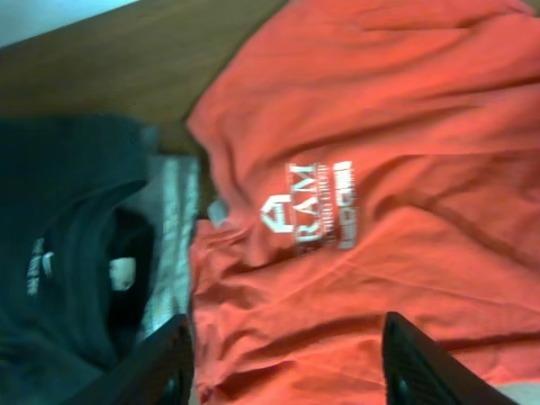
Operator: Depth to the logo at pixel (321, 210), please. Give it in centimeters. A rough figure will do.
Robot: It's roughly 37 centimeters from the lens.
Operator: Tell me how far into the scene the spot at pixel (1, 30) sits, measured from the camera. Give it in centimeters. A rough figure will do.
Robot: Somewhere near 43 centimeters.
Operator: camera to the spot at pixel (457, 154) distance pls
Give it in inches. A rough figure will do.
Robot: Its depth is about 14 inches.
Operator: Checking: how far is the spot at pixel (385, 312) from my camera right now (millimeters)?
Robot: 347 millimeters, roughly.
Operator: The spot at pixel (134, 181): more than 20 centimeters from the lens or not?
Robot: Yes.
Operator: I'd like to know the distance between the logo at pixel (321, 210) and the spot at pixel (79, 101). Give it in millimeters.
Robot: Just about 303 millimeters.
